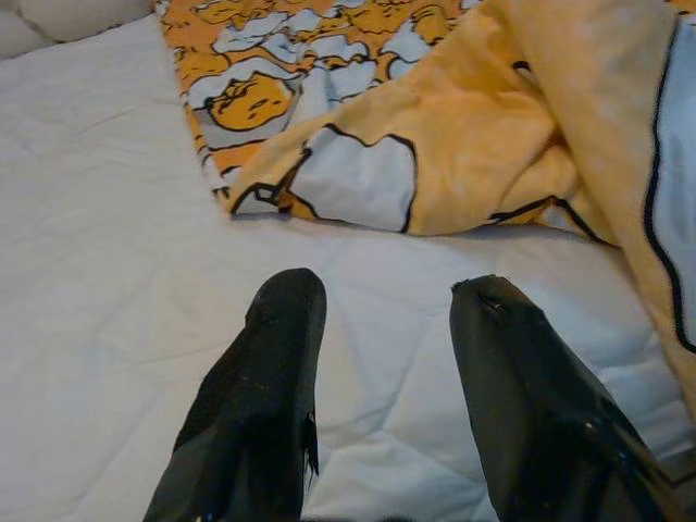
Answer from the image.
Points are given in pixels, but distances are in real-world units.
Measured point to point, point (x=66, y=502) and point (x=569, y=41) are 0.425 m apart.
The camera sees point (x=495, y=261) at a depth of 0.328 m.
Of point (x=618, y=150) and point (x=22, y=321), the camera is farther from point (x=22, y=321).
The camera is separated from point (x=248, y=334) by 0.075 m.
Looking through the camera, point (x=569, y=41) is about 0.281 m away.
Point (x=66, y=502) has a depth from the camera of 0.271 m.
